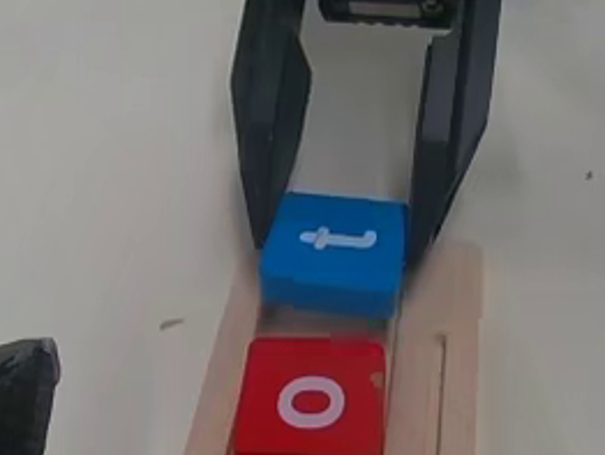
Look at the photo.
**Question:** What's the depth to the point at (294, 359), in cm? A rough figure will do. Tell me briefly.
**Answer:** It's 19 cm away.

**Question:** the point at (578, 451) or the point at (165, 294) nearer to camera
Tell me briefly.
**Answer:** That would be the point at (578, 451).

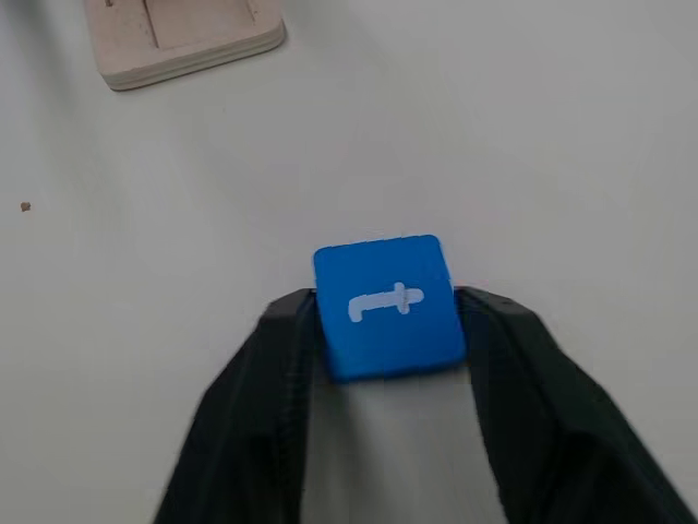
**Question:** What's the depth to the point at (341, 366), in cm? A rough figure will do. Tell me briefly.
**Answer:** It's 9 cm away.

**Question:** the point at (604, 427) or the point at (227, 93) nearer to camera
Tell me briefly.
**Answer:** That would be the point at (604, 427).

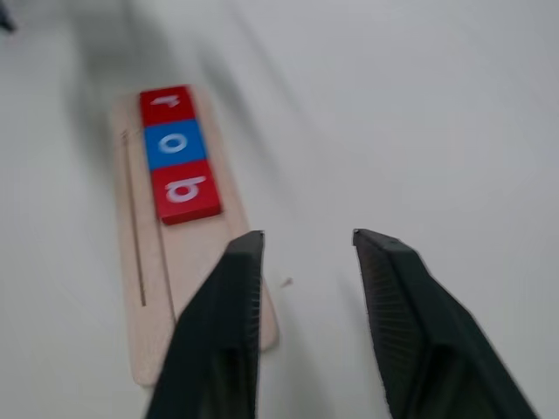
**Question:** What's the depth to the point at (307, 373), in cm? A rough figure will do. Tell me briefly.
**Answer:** It's 13 cm away.

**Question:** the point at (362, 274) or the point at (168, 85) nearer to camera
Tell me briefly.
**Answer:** That would be the point at (362, 274).

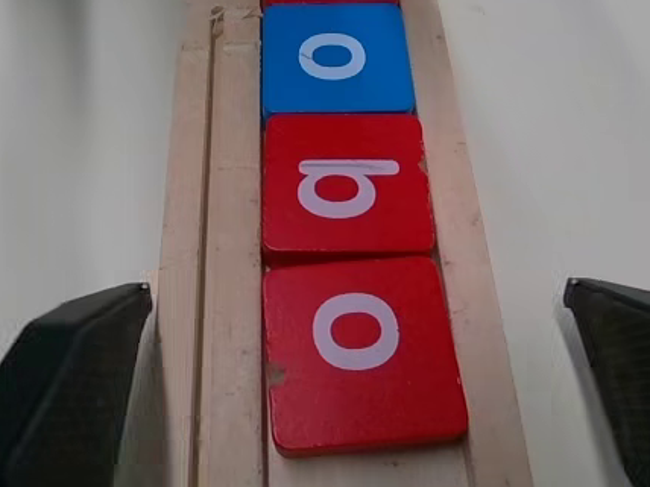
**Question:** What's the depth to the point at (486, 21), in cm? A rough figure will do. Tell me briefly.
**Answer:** It's 15 cm away.

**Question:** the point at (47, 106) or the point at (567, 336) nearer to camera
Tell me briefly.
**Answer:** That would be the point at (567, 336).

